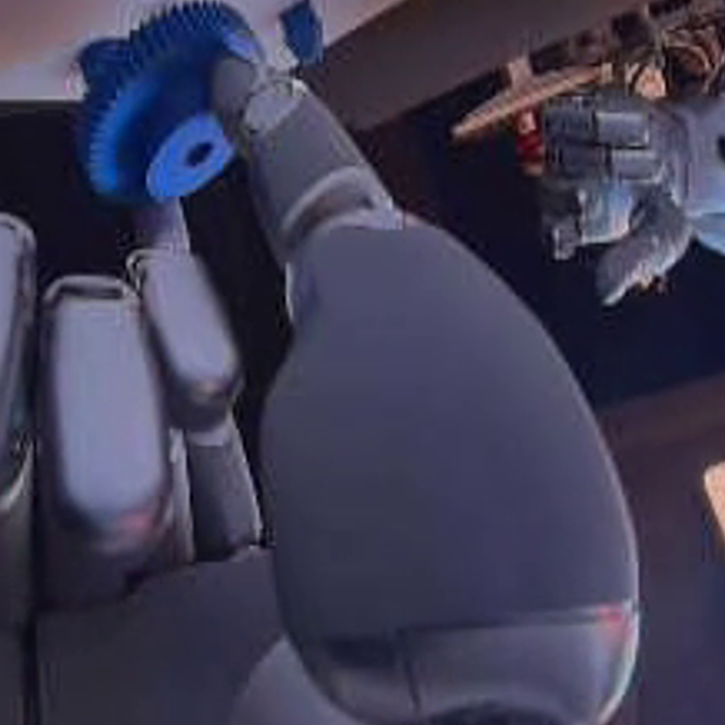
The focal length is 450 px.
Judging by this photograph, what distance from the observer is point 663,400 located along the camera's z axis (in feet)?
9.528

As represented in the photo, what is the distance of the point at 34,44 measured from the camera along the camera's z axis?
119 mm

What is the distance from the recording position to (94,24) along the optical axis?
0.430 ft

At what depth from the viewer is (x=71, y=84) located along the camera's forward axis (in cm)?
15.8

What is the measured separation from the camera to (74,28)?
0.125 meters

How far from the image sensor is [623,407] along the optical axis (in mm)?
2894

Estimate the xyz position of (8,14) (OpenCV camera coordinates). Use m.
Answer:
(-0.113, -0.091, 0.097)

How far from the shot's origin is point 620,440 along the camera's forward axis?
2903mm

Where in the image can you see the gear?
[161, 104]

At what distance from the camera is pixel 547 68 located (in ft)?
4.790
